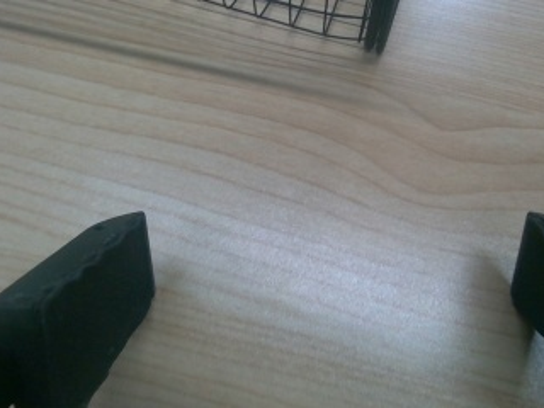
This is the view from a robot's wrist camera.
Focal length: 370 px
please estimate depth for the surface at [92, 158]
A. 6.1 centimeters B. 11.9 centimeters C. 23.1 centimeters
B
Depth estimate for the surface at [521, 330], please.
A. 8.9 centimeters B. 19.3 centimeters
A
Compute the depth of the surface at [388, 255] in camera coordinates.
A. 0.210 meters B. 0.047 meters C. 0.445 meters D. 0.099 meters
D
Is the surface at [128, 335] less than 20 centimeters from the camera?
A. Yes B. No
A
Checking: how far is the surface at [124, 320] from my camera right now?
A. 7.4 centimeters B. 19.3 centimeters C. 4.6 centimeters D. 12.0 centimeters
A
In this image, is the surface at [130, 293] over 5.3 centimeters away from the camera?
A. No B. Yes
B
